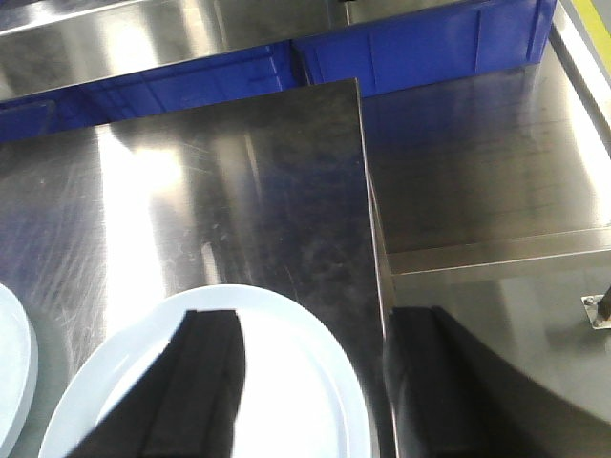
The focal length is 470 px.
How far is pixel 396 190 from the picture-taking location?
857mm

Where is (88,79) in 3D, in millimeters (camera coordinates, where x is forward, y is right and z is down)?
(413, -188, -113)

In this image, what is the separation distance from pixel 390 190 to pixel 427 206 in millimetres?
75

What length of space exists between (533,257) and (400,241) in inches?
7.75

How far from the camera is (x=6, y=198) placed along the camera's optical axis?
431 mm

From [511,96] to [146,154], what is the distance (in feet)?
2.458

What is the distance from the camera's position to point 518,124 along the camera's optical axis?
875 mm

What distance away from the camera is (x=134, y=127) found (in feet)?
1.465

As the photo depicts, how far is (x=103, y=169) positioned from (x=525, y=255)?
1.929ft

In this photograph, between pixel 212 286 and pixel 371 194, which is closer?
pixel 212 286

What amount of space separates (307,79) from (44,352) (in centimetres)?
76.4

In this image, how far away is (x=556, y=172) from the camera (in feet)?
2.610

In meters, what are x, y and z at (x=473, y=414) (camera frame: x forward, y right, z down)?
(0.079, 0.028, 0.034)

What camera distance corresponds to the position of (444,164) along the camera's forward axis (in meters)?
0.866

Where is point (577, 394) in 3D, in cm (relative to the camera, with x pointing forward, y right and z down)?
(95.0, 53.9, 36.8)

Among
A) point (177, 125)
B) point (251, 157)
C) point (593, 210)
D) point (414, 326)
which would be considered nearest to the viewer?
point (414, 326)

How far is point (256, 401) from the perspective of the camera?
0.909 ft

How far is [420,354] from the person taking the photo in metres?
0.095

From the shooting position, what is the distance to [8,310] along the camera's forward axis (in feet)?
1.121

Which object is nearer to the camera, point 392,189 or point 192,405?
point 192,405

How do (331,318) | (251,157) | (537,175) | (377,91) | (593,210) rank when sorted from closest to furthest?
(331,318)
(251,157)
(593,210)
(537,175)
(377,91)

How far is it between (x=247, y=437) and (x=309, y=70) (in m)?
0.802

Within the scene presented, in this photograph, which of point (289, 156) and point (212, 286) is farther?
point (289, 156)
